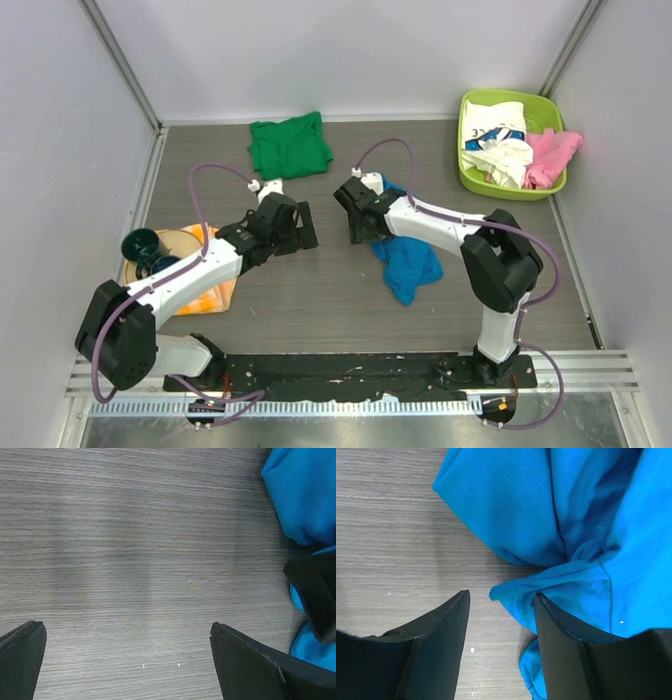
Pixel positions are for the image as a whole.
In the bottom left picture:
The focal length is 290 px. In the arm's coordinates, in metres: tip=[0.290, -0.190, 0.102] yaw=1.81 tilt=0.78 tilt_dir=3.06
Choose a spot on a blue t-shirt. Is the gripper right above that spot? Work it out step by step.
Blue t-shirt: pixel (317, 481)
Spot straight below the gripper: (96, 601)
Offset right in the picture: about 0.177 m
Offset up in the picture: about 0.098 m
Picture right, in the arm's axes = (cos(yaw), sin(yaw)) = (cos(1.81), sin(1.81)) = (-0.237, 0.972)
Picture up, in the arm's axes = (-sin(yaw), cos(yaw)) = (-0.972, -0.237)
Move = offset right * picture right + offset up * picture up = 0.177 * (-0.237, 0.972) + 0.098 * (-0.972, -0.237) = (-0.137, 0.149) m
Goal = tip + move = (0.290, -0.190) + (-0.137, 0.149) = (0.153, -0.041) m
Distance to move = sqrt((-0.137)^2 + 0.149^2) = 0.202 m
Lined up (within 0.02 m)? 0.202 >= 0.02, so no
